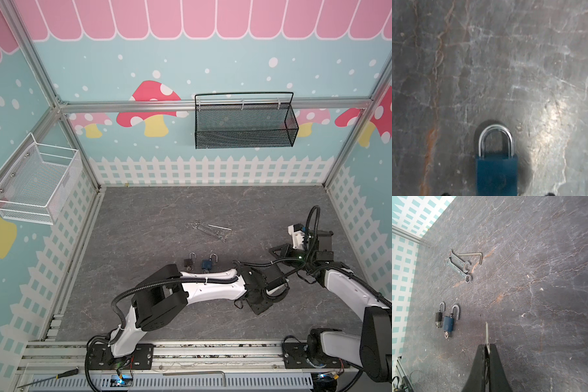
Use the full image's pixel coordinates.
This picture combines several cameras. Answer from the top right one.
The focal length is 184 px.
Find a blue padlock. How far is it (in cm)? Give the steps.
Position in the image: (496, 178)
Edge pixels: (475, 162), (518, 162)
Size in the image = 518 − 475 = 43 px
Physical size ≈ 2.4 cm
Distance = focal length × physical size ÷ size in the image = 184 × 2.4 ÷ 43 = 10.3 cm
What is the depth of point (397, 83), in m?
0.11
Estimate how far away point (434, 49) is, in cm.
10.6
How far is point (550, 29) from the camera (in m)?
0.11
